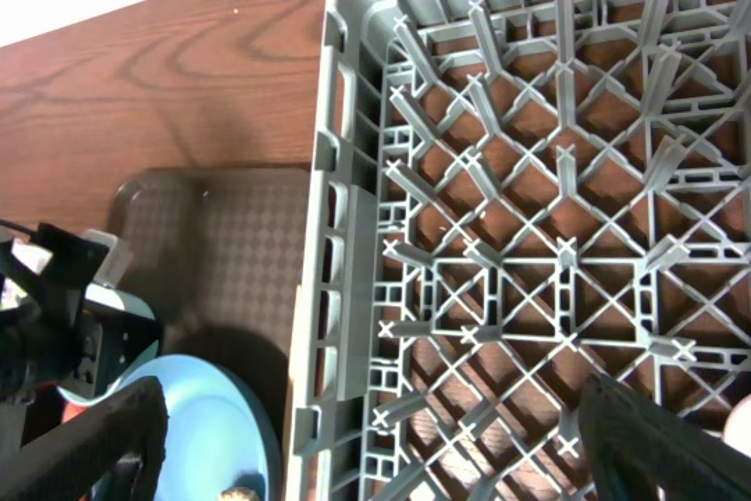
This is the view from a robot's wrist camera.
Q1. You're looking through the wrist camera. How would you move to aim straight at the plate seen at (221, 446)? Report lengths in cm.
A1. In its own frame, the gripper should go toward the plate seen at (221, 446) by 14.6 cm left and 27.0 cm down.

Q2. After going 10 cm forward, am I still short of the plate seen at (221, 446)? Yes or no?
A2. Yes.

